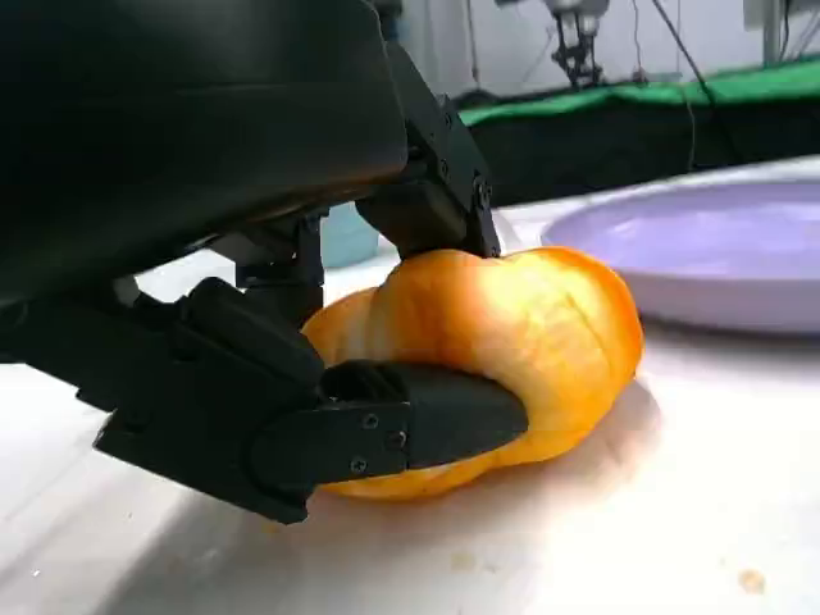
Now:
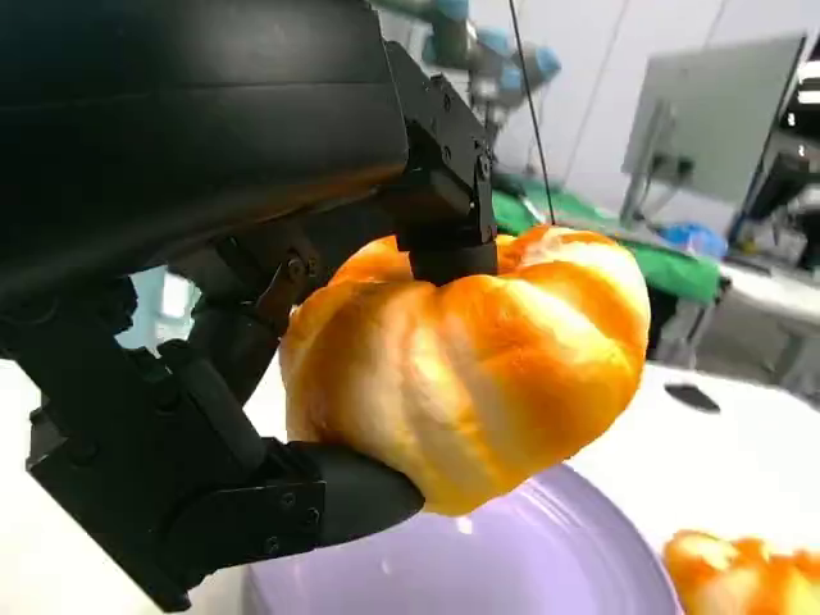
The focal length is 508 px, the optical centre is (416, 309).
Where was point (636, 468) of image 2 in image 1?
out of view
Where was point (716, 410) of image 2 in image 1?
out of view
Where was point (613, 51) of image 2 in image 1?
out of view
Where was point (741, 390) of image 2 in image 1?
out of view
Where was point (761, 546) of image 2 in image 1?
out of view
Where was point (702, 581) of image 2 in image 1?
out of view
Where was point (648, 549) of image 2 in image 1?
out of view
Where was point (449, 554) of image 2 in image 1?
[764, 266]
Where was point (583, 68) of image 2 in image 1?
out of view
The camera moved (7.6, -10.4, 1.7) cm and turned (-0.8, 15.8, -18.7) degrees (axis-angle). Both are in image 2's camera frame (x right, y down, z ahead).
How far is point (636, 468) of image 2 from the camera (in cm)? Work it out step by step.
Match in image 1: out of view, so can't triangulate
Depth by eye: about 38.0 cm
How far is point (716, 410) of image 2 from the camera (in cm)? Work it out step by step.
Match in image 1: out of view, so can't triangulate
Depth by eye: about 53.0 cm
